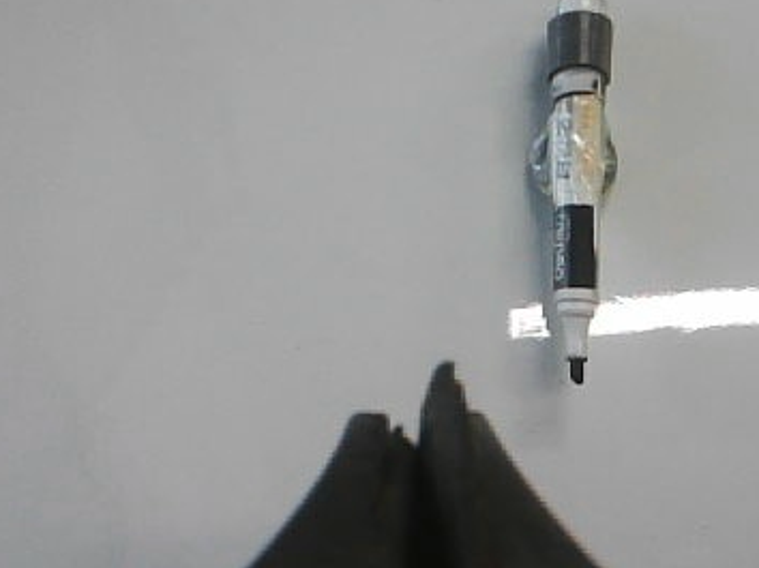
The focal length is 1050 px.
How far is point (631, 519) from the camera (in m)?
0.354
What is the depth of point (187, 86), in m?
0.380
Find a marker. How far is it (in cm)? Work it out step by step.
Location: (575, 155)
Edge pixels: (541, 184), (607, 184)
Apparent size = 607 - 541 = 66 px
Real size ≈ 2.4 cm
Depth = focal length * real size / apparent size = 1050 * 2.4 / 66 = 38.2 cm
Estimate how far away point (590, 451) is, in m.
0.358
